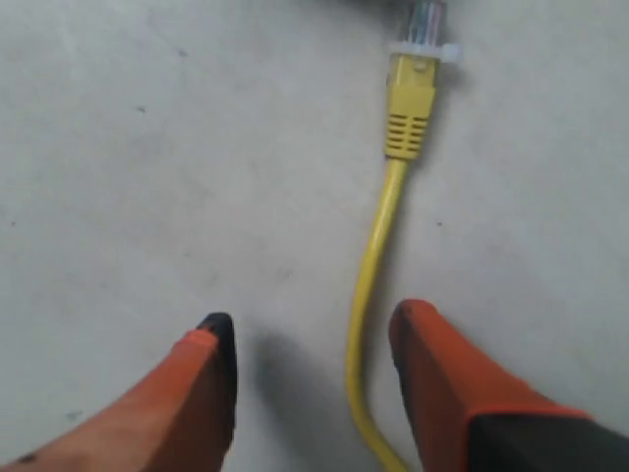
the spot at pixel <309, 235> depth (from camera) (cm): 13.5
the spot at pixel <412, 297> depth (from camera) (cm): 13.8
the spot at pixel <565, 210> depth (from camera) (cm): 13.8
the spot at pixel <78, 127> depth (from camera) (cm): 12.8
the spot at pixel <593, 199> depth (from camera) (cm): 13.8
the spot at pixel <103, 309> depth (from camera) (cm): 13.5
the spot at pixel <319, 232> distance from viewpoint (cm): 13.5
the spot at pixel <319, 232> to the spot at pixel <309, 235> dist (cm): 0.3
